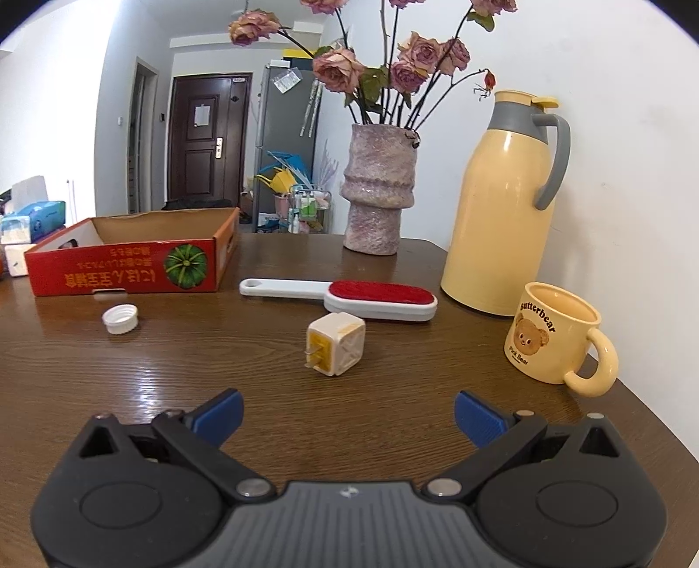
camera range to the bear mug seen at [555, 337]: 26.6 centimeters
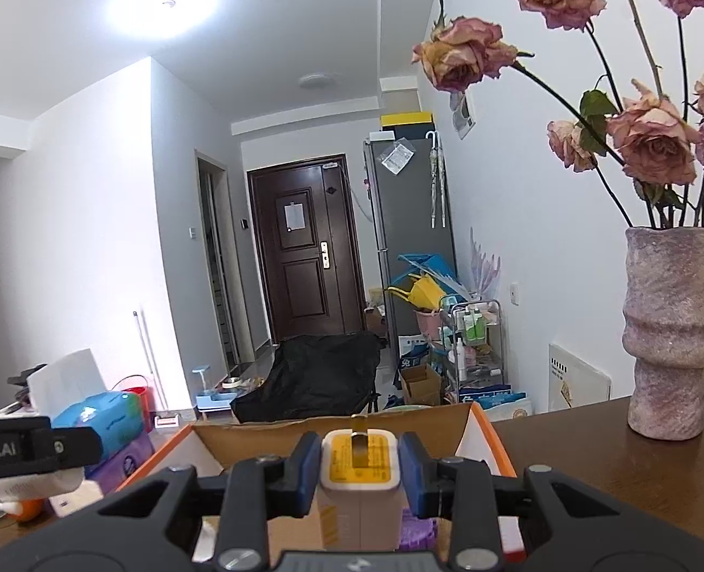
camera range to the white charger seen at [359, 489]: 10.5 centimeters
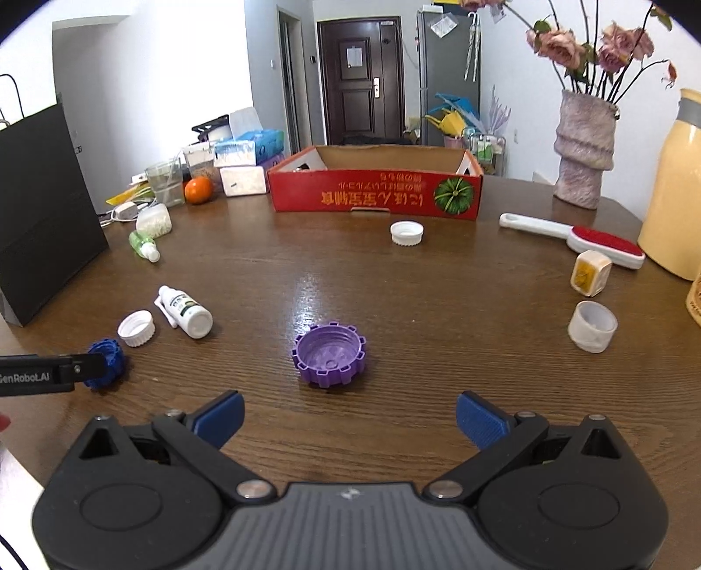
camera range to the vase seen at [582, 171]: 47.9 centimeters
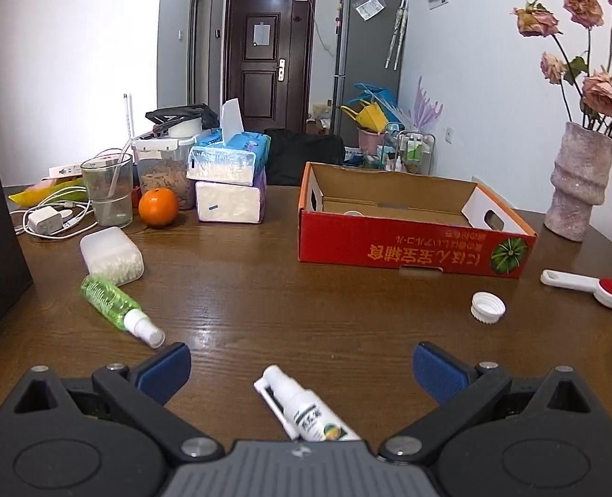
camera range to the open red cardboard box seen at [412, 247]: 41.9 centimeters
